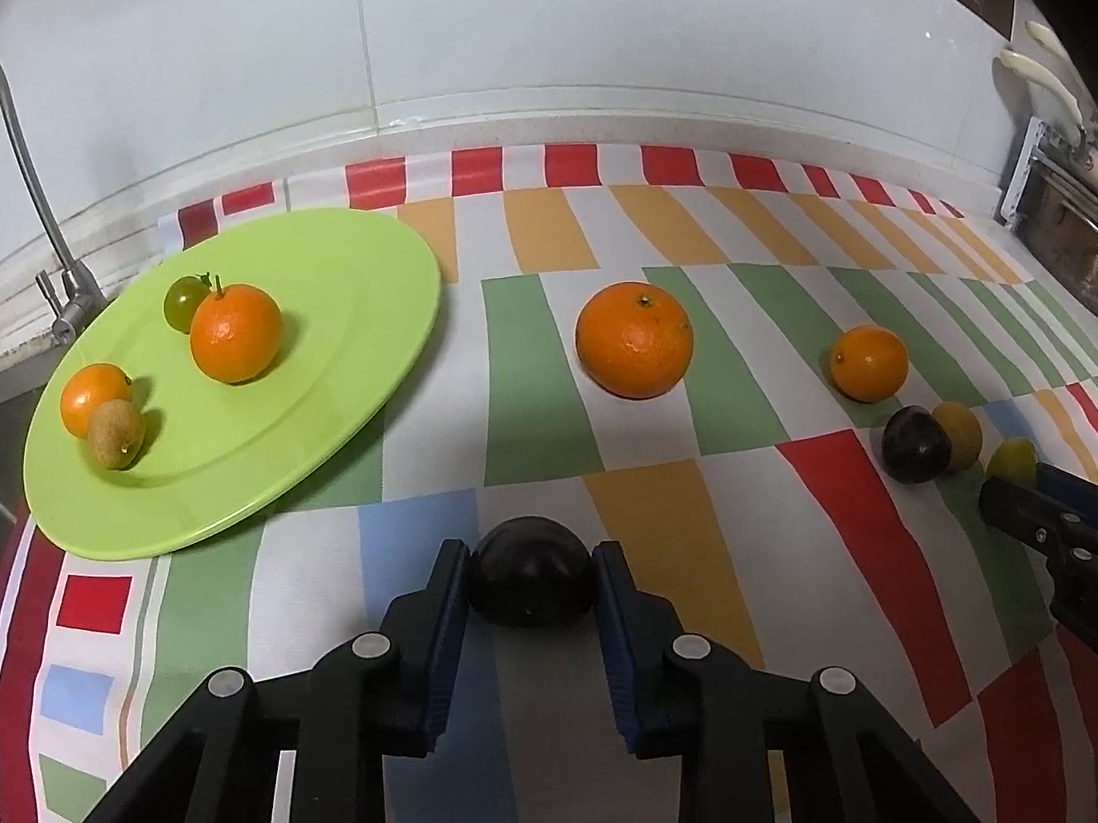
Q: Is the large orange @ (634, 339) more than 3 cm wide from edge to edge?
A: yes
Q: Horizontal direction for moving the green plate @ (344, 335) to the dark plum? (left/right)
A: right
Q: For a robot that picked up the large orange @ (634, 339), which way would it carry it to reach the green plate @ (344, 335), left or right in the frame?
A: left
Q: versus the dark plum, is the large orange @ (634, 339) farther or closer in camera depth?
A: farther
